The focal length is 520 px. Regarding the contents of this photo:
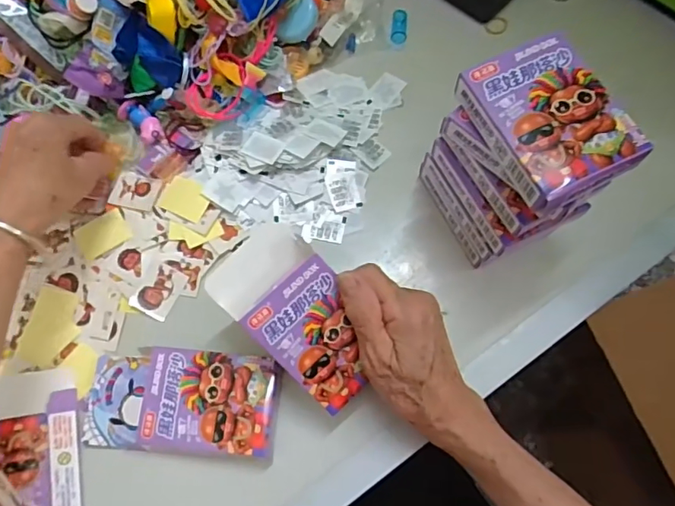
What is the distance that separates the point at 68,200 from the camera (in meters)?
0.350

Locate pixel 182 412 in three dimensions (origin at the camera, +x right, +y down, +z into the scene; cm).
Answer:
(-10.6, 10.9, 35.2)

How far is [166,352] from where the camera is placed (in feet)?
1.203

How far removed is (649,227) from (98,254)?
1.417 feet

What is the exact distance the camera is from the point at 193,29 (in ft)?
1.403

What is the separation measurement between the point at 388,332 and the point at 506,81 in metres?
0.163

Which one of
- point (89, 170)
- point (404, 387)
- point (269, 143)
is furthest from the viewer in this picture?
point (269, 143)

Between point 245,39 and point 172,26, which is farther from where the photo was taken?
point 245,39

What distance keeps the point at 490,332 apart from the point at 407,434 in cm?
9.9

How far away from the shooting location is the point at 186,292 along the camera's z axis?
1.324ft

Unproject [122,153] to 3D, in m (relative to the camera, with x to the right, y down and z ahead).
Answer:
(-0.181, -0.084, 0.434)

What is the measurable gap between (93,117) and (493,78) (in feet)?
1.096

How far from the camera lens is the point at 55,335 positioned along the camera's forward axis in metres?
0.392

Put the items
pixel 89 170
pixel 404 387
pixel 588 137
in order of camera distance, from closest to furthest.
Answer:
pixel 588 137, pixel 404 387, pixel 89 170

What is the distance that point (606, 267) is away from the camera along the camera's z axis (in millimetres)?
396

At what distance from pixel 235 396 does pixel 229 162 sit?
0.187 m

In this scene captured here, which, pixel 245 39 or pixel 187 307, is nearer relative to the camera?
pixel 187 307

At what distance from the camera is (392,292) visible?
12.91 inches

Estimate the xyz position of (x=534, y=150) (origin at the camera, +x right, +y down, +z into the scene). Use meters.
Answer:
(0.107, -0.056, 0.285)

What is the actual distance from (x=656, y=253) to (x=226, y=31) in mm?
374

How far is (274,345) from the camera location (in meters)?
0.328

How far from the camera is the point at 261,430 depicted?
345 mm
